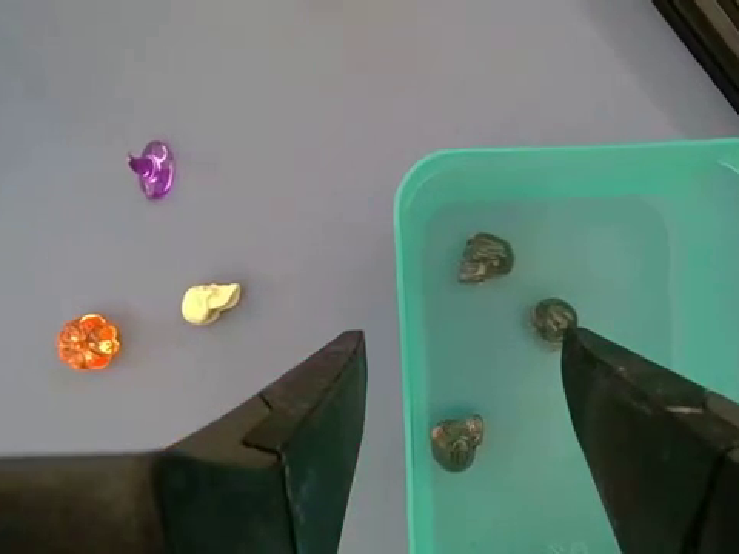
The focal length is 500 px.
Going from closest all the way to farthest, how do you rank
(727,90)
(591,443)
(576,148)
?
(591,443), (576,148), (727,90)

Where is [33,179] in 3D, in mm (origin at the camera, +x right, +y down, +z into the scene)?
(-146, -43, 231)

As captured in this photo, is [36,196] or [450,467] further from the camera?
[36,196]

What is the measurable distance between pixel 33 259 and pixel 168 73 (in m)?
0.101

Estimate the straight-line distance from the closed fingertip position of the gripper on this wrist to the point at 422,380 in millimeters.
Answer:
111

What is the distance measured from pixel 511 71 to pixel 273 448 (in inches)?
7.88

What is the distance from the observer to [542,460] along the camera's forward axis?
8.34 inches

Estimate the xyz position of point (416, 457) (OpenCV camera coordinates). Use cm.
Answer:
(2.1, 7.8, 21.6)

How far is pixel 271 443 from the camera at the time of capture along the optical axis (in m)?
0.063

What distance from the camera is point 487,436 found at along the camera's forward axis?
214mm

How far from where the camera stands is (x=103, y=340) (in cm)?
22.4

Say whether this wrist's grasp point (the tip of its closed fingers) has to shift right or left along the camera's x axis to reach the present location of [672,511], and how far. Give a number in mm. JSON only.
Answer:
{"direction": "right", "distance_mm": 21}

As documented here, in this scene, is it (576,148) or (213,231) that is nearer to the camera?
(576,148)

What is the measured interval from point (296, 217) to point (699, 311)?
0.586ft

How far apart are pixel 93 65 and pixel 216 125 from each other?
0.060 metres

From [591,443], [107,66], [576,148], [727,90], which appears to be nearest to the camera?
[591,443]

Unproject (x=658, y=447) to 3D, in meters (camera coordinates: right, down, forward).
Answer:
(0.041, 0.024, 0.067)

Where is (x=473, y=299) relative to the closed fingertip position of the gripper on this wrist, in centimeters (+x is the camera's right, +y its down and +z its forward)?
(2.5, -0.9, 10.6)

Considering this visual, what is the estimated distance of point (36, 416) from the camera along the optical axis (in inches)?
9.13

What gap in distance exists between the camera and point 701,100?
0.670 feet

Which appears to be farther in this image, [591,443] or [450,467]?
[450,467]

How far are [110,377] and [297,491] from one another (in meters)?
0.194

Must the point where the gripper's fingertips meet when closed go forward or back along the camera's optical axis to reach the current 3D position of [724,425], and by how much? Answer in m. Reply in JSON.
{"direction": "back", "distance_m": 0.047}

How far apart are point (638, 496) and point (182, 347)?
19.5 centimetres

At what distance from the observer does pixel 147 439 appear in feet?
0.747

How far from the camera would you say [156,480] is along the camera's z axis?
38 mm

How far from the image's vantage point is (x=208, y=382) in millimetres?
225
